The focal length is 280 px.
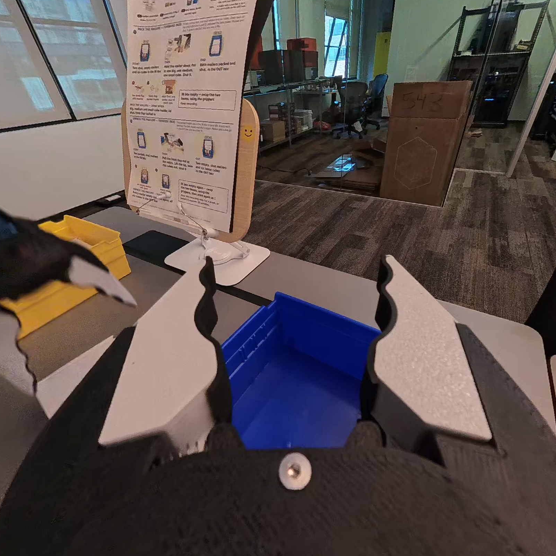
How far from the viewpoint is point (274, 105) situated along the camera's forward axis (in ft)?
14.192

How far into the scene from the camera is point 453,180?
297.1cm

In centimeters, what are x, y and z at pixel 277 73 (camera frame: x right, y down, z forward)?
(1.6, -298.3, 403.2)

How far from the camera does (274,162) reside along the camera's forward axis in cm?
398.8

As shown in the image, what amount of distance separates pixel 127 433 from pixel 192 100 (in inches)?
21.64

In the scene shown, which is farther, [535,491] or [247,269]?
[247,269]

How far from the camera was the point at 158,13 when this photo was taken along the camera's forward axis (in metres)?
0.501

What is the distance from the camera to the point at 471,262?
176.2cm

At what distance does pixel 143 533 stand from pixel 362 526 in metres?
0.034

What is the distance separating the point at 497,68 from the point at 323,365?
6.707m

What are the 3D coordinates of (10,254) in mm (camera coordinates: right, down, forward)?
(-183, -17, 208)

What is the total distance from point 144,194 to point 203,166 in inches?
6.92

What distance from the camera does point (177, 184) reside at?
54.9 centimetres

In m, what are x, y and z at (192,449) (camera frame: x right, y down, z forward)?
(-0.021, 0.042, 0.071)

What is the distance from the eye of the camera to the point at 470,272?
1.675 meters

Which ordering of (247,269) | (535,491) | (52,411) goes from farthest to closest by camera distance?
1. (247,269)
2. (52,411)
3. (535,491)

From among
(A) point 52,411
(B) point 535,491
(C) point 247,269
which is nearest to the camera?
(B) point 535,491

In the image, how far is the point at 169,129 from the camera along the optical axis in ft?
1.722

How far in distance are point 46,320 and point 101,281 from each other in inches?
13.27

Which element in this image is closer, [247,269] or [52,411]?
[52,411]

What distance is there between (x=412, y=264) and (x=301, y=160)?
285.6cm

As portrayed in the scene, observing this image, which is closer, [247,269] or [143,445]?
[143,445]

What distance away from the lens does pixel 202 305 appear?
101 millimetres
